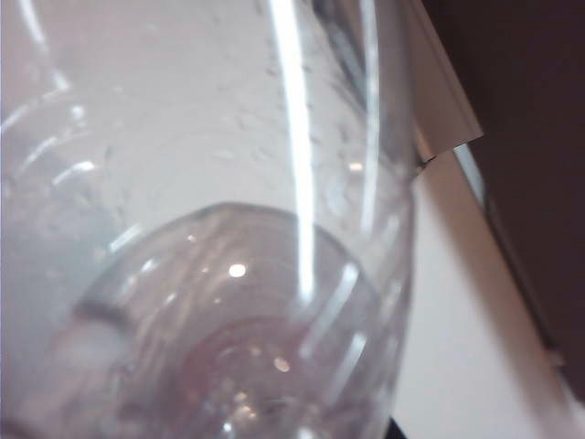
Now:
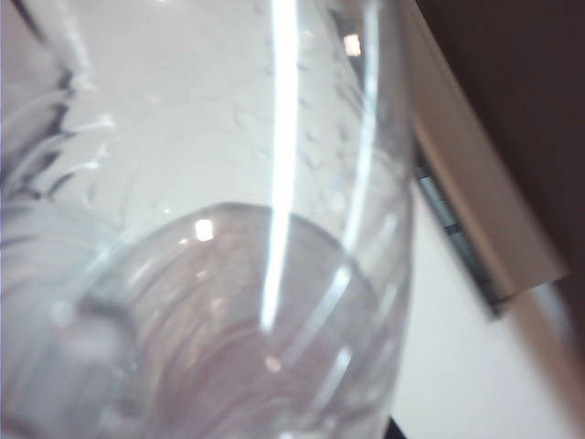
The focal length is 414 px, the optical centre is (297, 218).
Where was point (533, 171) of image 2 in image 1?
[460, 26]
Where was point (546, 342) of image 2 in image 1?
[464, 206]
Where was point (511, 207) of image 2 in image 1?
[435, 68]
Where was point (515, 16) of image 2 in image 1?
out of view
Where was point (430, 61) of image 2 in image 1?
out of view
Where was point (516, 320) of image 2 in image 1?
[435, 186]
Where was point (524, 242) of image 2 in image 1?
[447, 107]
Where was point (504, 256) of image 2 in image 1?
[427, 123]
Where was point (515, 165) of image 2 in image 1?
[441, 20]
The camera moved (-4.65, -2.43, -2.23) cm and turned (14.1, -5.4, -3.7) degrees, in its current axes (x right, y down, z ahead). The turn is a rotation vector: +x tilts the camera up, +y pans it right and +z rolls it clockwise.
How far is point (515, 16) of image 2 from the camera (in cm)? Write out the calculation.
In image 1: out of view, so can't triangulate
Estimated depth ≈ 45.0 cm
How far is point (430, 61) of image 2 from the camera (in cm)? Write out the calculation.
In image 1: out of view, so can't triangulate
Estimated depth ≈ 49.3 cm
